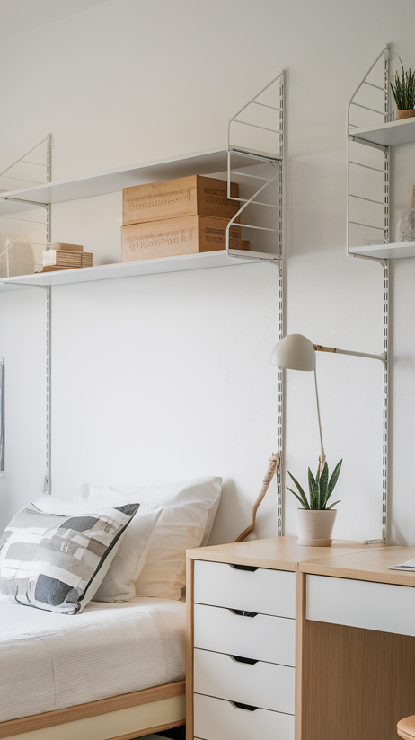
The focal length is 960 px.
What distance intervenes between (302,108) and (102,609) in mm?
1707

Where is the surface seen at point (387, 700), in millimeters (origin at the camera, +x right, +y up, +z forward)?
(510, -932, 2673)

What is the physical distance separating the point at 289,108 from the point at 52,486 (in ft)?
5.86

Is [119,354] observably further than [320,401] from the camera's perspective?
Yes

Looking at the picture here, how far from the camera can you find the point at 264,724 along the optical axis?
2.49 m

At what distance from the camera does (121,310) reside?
12.2 ft

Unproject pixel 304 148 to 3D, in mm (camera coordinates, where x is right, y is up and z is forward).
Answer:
(308, 705, 3168)

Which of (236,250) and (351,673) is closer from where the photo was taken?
(351,673)

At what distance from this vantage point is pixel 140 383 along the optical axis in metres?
3.64

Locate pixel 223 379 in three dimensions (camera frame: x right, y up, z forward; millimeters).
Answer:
(54, -34, 3349)

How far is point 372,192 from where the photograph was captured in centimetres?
297

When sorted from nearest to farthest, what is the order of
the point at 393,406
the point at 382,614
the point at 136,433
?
1. the point at 382,614
2. the point at 393,406
3. the point at 136,433

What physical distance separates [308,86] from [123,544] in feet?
5.17

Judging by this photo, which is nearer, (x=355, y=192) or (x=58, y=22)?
(x=355, y=192)

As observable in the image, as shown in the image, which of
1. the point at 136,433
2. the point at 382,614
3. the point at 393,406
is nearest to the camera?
the point at 382,614

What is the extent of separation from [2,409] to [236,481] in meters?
1.37

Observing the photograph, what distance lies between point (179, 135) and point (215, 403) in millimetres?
980

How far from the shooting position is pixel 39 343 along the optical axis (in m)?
4.05

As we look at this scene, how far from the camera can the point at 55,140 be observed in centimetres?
401

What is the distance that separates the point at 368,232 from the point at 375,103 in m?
0.38

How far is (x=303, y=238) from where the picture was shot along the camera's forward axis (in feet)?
10.3

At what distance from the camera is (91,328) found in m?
3.83

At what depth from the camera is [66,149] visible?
13.0ft
